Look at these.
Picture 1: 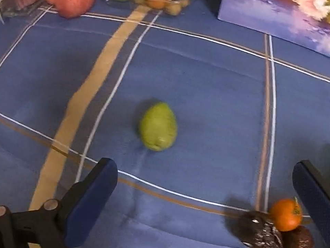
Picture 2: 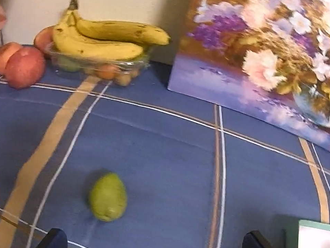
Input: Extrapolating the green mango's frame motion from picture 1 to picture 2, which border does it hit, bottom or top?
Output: Bottom
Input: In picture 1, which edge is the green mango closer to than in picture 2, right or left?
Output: Right
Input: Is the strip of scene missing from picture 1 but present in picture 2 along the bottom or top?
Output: Top
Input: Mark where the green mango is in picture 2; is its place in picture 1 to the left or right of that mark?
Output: Right
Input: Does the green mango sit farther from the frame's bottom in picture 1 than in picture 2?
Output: Yes
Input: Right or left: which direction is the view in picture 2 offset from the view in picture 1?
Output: Right
